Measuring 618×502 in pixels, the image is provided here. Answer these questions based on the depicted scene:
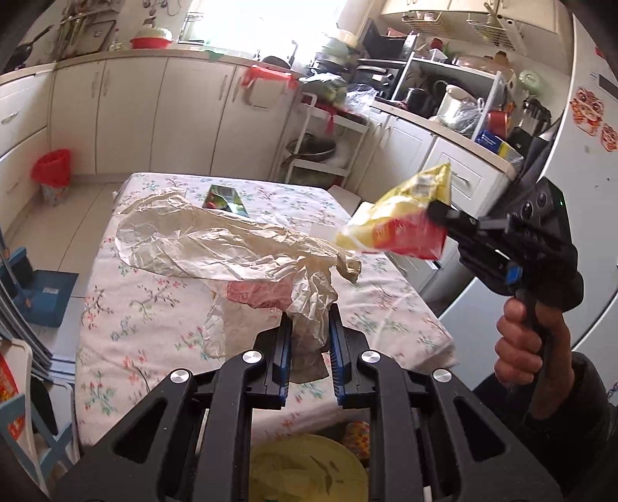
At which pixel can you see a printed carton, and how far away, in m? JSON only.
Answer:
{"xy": [224, 199], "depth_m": 0.308}

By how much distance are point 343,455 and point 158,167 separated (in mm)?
1437

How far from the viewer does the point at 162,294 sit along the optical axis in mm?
232

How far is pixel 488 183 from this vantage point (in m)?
0.634

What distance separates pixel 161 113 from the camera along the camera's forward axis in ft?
2.935

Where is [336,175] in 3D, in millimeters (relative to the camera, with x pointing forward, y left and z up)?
(1296, -164, 428)

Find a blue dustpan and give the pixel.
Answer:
(50, 297)

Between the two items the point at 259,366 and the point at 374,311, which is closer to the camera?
the point at 259,366

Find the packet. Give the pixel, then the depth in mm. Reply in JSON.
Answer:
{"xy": [406, 224], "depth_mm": 182}

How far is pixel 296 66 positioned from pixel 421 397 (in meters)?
1.895

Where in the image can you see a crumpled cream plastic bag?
(216,247)

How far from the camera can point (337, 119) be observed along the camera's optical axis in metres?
1.021

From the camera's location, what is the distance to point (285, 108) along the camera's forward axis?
1.135 meters

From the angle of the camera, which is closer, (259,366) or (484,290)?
(259,366)

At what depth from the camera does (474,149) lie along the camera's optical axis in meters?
0.659

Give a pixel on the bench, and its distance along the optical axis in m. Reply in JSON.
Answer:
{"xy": [128, 309], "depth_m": 0.195}

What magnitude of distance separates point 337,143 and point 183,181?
1.013m

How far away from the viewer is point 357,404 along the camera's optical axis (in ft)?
0.217

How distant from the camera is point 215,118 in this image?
1037 millimetres

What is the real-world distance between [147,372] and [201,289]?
0.401 ft

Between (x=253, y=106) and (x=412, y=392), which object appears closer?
(x=412, y=392)

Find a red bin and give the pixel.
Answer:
(52, 170)

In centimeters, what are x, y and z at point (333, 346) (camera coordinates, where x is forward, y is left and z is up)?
(8.9, -1.0, -3.8)
